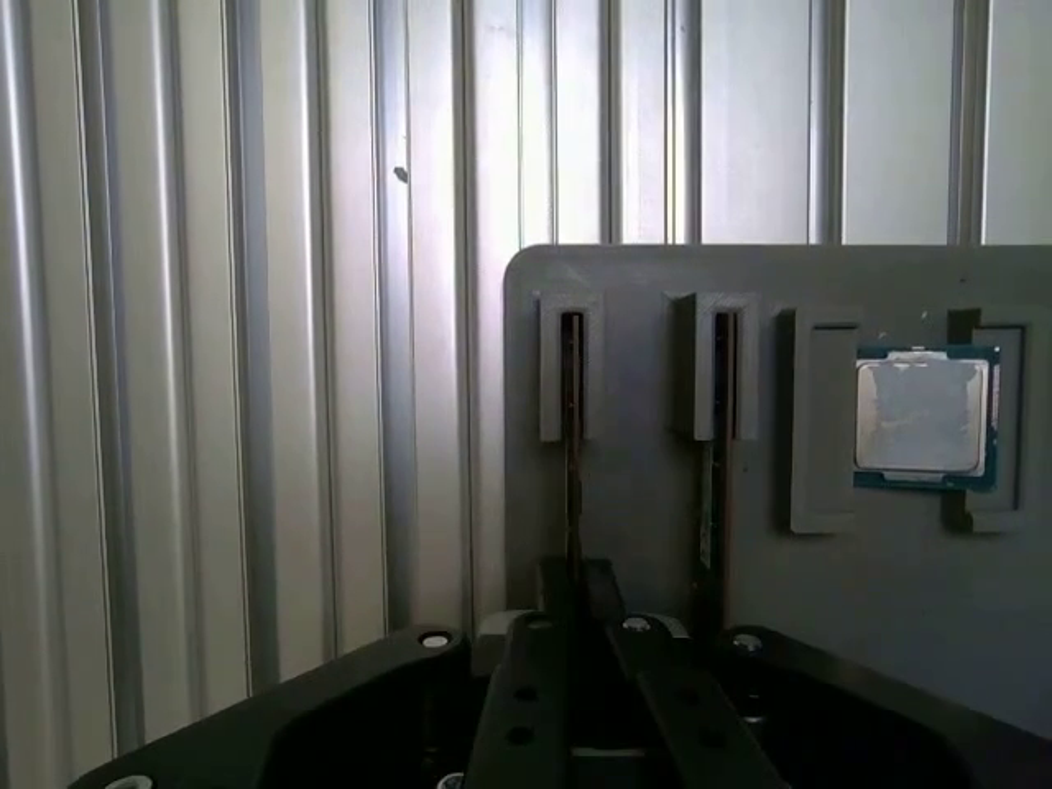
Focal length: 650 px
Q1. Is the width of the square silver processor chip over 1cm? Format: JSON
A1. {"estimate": true}

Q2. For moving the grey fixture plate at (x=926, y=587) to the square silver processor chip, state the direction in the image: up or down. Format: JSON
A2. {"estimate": "up"}

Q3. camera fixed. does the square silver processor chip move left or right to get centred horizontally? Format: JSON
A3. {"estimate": "left"}

